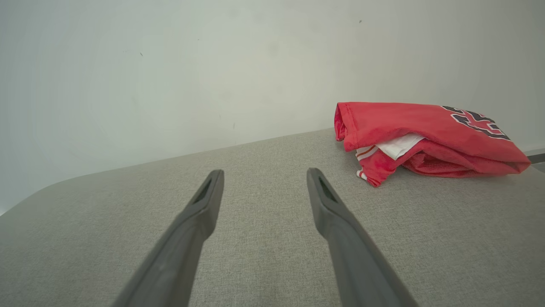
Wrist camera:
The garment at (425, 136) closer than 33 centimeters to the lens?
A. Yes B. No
A.
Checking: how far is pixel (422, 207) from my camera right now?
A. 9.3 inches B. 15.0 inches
A.
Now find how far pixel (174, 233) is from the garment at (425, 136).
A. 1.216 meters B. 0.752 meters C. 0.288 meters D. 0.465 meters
C.
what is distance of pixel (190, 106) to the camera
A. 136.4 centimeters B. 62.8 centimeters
B.
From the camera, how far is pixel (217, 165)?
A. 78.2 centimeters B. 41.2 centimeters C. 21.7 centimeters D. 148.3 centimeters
B.
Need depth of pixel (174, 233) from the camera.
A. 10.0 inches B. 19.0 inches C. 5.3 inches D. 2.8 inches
D.
